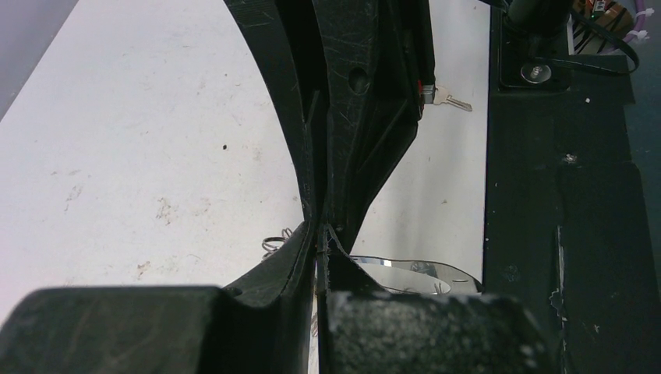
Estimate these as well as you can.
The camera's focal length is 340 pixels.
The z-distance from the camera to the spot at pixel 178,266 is 36.5 cm.
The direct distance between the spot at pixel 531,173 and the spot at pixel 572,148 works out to 4.8 cm.
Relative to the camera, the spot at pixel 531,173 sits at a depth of 33.0 cm.
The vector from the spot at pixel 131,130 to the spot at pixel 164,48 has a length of 14.7 cm.
